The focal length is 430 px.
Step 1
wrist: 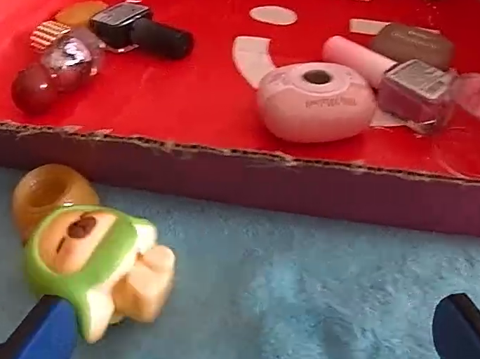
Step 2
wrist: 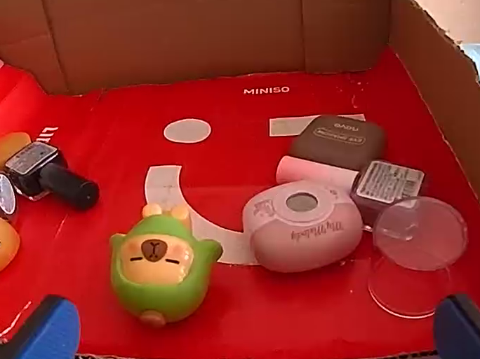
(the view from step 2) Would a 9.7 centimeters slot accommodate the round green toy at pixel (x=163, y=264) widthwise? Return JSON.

{"result": true}

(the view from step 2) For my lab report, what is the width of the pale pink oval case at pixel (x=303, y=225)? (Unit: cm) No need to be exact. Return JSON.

{"result_cm": 5}

